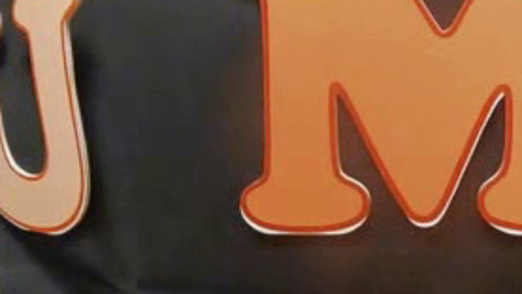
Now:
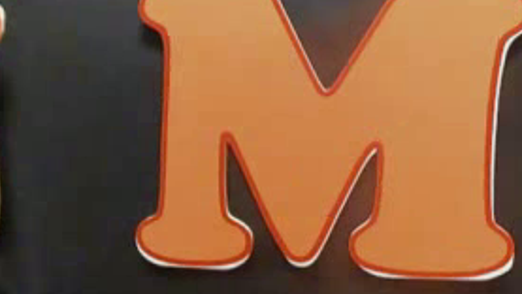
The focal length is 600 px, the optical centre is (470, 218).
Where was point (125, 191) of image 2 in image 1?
[225, 157]
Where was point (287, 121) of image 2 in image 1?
[402, 67]
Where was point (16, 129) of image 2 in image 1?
[102, 100]
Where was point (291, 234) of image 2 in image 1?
[412, 192]
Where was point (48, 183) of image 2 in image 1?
[140, 155]
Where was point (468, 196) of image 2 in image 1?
out of view
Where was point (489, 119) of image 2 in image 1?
out of view
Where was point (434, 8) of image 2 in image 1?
out of view
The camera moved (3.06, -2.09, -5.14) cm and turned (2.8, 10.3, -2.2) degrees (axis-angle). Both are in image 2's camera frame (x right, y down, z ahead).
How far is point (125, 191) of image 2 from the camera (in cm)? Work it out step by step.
Same point in image 1: (225, 157)
Lens distortion: too large to triangulate
Estimated depth ≈ 53.2 cm
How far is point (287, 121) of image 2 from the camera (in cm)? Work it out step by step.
Same point in image 1: (402, 67)
Lens distortion: too large to triangulate
Estimated depth ≈ 52.3 cm
